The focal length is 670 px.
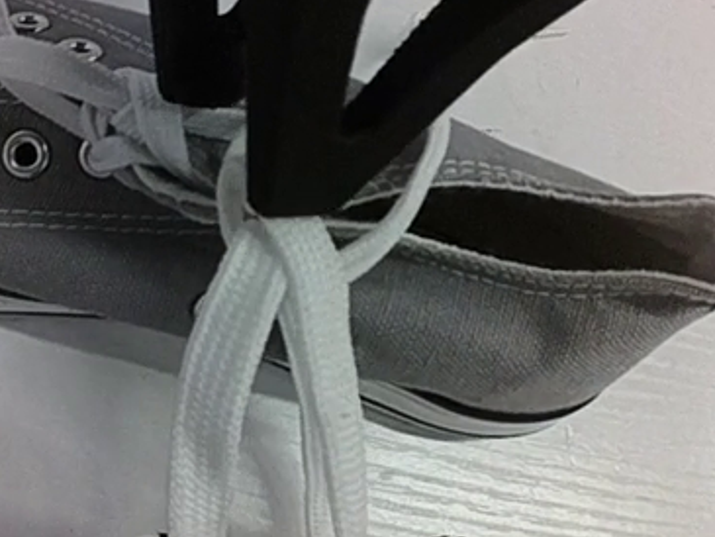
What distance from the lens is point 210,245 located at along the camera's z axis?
120mm

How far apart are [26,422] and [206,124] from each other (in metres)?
0.09

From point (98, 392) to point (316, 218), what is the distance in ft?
0.28

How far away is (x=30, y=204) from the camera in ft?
0.39

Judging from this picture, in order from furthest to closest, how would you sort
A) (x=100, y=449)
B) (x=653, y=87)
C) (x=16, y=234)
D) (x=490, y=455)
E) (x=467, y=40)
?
(x=653, y=87) > (x=490, y=455) > (x=100, y=449) > (x=16, y=234) > (x=467, y=40)

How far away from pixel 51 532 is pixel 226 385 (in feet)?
0.27

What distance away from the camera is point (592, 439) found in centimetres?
17.7

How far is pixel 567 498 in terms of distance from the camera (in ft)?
0.56

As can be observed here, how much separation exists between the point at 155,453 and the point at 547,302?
0.306 ft

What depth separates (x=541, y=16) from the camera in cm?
8.0

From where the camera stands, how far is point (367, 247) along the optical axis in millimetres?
104

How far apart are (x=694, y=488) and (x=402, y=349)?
0.12m

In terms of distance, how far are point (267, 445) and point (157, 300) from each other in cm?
5.2

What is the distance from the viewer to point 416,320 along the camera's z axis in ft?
0.41

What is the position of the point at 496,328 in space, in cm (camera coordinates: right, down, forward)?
(2.7, 1.2, 12.6)

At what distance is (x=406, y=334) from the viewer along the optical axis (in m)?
0.12

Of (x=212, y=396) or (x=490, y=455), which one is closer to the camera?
(x=212, y=396)

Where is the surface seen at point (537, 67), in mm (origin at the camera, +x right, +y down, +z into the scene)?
(63, -68, 216)

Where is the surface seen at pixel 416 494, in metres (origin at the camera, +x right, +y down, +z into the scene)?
(0.015, 0.056, 0.159)

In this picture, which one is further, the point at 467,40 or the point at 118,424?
the point at 118,424

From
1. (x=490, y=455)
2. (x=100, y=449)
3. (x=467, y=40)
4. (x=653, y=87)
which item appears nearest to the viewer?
(x=467, y=40)

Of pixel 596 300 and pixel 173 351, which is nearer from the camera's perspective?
pixel 596 300

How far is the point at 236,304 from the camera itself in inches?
3.54
